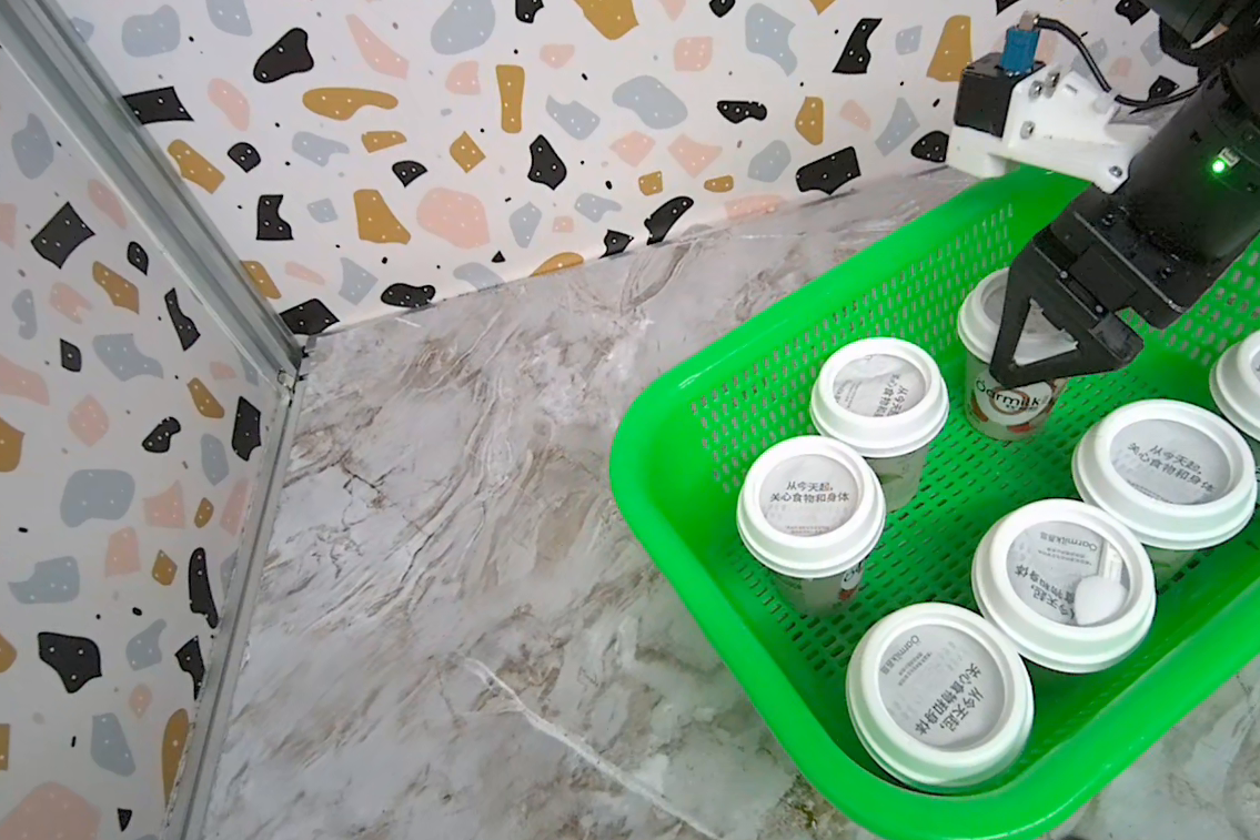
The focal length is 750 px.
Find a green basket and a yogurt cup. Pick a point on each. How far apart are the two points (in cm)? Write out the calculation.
Green basket: at (723, 405), depth ≈ 42.6 cm
Yogurt cup: at (878, 405), depth ≈ 39.9 cm
Offset across the image ≈ 8.1 cm
Depth offset = 42.6 - 39.9 = 2.7 cm
Total distance = √(offset across the image² + depth offset²) = √(8.1² + 2.7²) = 8.5 cm
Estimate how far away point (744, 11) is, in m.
0.57
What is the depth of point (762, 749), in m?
0.38
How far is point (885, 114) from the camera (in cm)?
64.7
